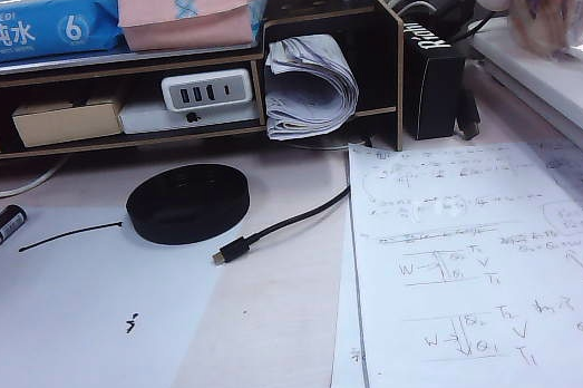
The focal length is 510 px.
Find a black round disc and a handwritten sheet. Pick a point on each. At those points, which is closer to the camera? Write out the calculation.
Black round disc: pixel (186, 202), depth ≈ 43.1 cm
Handwritten sheet: pixel (485, 284), depth ≈ 31.4 cm
Comparison: 31.4 < 43.1
Answer: handwritten sheet
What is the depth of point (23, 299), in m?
0.351
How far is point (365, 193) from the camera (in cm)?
42.1
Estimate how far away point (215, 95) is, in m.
0.447
